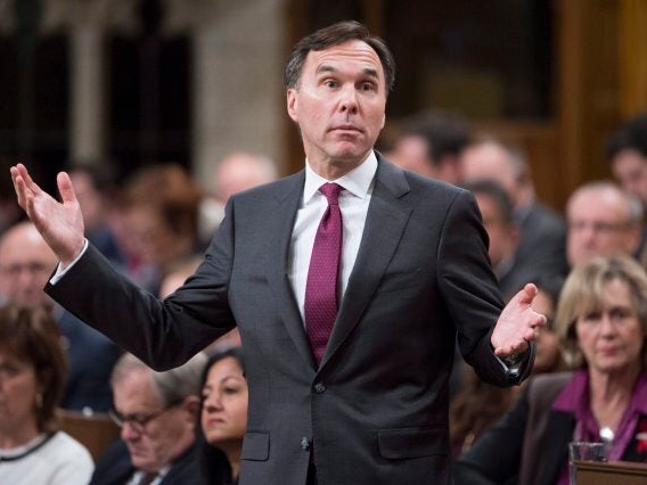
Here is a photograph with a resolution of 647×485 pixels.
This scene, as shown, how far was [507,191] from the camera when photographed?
12.5 meters

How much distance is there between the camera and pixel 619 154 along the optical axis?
1350cm

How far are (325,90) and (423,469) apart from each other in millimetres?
855

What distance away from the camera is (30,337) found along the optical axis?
9187 mm

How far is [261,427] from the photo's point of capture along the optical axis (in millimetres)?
6173

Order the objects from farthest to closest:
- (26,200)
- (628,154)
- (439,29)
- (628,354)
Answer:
(439,29) → (628,154) → (628,354) → (26,200)

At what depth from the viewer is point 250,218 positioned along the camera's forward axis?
6473mm

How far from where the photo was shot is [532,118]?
18.5 m

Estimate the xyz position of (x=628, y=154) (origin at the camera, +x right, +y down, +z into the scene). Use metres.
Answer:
(1.42, -0.41, 13.44)

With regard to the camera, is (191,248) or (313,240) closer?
(313,240)

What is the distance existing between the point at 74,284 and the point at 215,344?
422 cm

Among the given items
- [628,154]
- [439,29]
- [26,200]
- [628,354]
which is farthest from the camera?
[439,29]

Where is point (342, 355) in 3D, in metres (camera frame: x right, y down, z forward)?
(0.04, 0.24, 5.99)

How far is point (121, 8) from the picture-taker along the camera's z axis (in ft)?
62.9

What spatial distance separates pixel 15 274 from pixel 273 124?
24.2 feet

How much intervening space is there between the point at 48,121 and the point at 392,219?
13523 mm

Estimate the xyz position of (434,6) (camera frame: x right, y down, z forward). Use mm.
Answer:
(715, -1523, 18542)

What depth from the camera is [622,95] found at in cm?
1769

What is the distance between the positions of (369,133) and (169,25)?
13.2 meters

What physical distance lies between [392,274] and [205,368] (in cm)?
250

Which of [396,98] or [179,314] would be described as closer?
[179,314]

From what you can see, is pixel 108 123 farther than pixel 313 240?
Yes

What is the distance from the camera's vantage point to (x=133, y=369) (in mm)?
8853
